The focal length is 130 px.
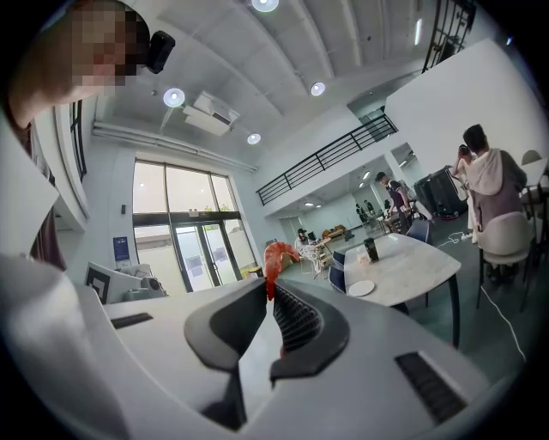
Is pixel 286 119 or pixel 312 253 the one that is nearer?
pixel 312 253

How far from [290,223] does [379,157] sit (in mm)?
5284

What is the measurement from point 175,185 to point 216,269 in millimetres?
2737

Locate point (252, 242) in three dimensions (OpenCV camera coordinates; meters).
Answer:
(-0.751, 0.915, 4.655)

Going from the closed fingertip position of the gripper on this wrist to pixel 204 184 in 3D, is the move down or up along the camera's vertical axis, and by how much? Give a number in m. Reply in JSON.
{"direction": "up", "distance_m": 1.217}

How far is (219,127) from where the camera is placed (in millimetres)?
3501

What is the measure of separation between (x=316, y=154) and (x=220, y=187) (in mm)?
3843

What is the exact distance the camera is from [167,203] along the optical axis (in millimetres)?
2866

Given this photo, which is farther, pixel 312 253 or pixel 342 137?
pixel 342 137

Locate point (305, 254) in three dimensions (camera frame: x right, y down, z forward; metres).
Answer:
(0.741, 0.840, 2.828)

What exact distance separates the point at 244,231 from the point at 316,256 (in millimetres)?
2974

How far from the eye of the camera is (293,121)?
4.774m

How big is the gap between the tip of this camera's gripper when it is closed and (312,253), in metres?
2.837

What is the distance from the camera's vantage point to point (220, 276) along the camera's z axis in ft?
11.119

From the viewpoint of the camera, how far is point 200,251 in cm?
321.0

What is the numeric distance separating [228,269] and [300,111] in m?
6.640

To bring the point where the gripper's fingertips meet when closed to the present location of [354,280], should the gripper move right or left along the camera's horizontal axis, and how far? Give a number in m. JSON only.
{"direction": "right", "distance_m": 0.555}

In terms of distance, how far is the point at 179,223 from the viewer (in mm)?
2969

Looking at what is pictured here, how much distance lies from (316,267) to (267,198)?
3645 mm

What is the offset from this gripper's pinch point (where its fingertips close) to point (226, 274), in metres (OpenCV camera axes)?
(-1.370, 1.640, 3.456)

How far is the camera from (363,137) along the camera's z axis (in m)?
3.577

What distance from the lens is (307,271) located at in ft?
12.092

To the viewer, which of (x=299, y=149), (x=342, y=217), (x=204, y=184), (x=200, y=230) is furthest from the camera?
(x=342, y=217)

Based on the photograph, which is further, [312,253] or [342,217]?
[342,217]

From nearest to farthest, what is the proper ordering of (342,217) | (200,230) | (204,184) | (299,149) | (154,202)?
(154,202) → (200,230) → (204,184) → (299,149) → (342,217)

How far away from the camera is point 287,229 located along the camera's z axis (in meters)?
6.867

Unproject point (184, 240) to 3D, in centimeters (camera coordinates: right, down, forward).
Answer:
(-232.0, 58.4, 296.5)
